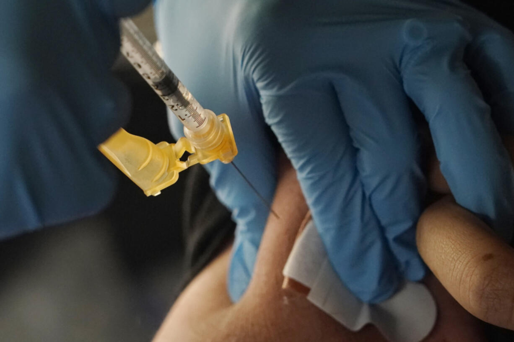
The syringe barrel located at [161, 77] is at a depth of 18.4 centimeters.
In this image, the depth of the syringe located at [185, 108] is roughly 19.0 centimeters.
